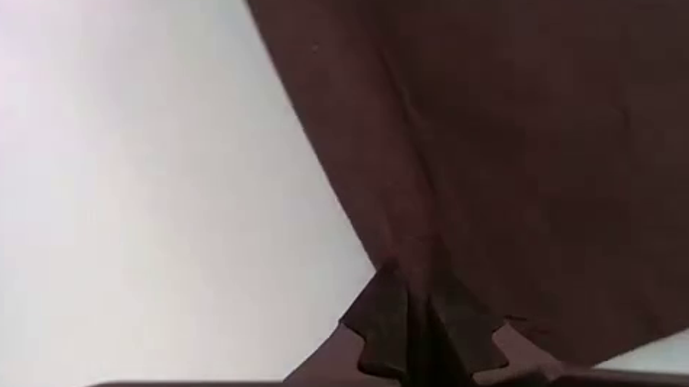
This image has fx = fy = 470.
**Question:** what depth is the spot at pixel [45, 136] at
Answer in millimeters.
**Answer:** about 207 mm

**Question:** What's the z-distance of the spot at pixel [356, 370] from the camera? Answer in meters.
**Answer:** about 0.060 m

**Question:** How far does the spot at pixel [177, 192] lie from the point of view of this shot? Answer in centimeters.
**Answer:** about 17.9 cm

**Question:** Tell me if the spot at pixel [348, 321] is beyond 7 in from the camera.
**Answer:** no

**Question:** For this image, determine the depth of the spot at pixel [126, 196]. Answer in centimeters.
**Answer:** about 18.7 cm

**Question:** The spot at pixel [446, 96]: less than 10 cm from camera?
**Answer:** no

